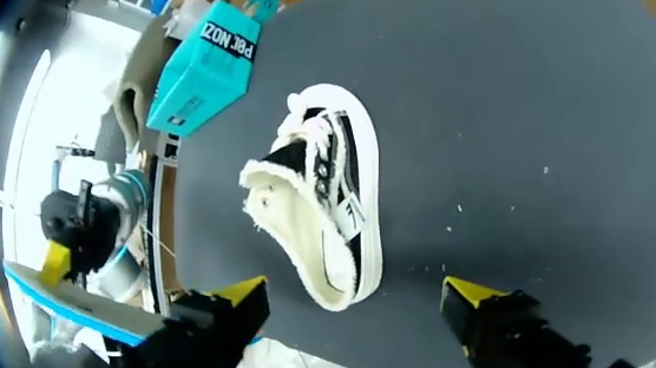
Which side of the shoebox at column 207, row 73, right or left from the camera's view, can a gripper come in from sideways with no risk of bumping the shoe?
Answer: left
Which way, left or right in the camera's view, would the shoebox move if kicked on the side turned toward the shoe?
Answer: left
When rendering a z-buffer whose values increase with distance from the camera, which has the smaller value, the shoebox or the shoe?
Answer: the shoe
